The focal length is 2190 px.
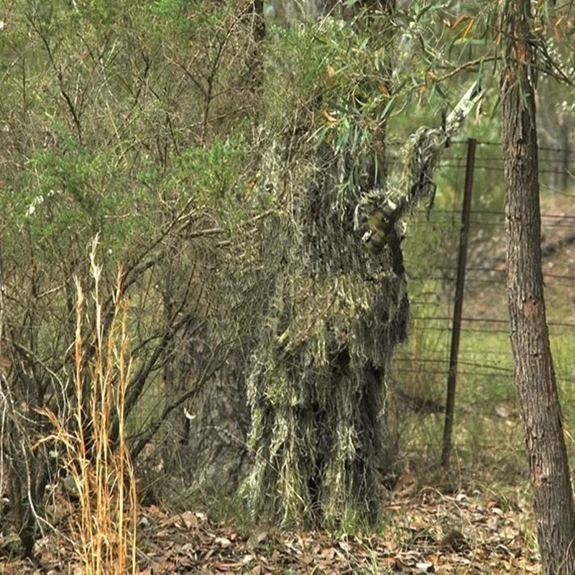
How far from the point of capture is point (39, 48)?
393 inches

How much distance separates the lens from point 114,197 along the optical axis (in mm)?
9082

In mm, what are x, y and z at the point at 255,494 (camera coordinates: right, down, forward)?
(-179, 1156, 12232)

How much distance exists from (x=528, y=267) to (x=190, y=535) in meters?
3.16

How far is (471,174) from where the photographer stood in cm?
1609

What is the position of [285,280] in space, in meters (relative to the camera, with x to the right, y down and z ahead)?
(-0.01, -0.04, 11.71)

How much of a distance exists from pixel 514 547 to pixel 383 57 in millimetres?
3387

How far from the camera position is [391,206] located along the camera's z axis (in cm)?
1134

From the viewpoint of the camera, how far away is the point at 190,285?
1058cm

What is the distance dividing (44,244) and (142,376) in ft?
4.84

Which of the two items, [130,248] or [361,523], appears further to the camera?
[361,523]

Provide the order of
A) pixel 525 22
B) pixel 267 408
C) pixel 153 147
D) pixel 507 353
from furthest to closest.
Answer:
pixel 507 353
pixel 267 408
pixel 153 147
pixel 525 22

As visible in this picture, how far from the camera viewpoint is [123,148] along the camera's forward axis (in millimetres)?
10101

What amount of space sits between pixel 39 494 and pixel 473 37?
320 centimetres

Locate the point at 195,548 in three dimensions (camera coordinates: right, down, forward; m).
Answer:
(-0.47, 1.32, 11.10)

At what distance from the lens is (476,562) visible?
36.7 ft

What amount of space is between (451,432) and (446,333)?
2.53 feet

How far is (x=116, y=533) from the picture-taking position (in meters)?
7.95

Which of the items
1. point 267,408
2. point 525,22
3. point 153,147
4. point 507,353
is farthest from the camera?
point 507,353

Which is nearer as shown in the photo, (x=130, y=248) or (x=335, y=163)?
(x=130, y=248)

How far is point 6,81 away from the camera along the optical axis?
9.86 meters

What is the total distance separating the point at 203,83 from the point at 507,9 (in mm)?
2856

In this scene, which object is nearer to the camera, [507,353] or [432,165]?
[432,165]
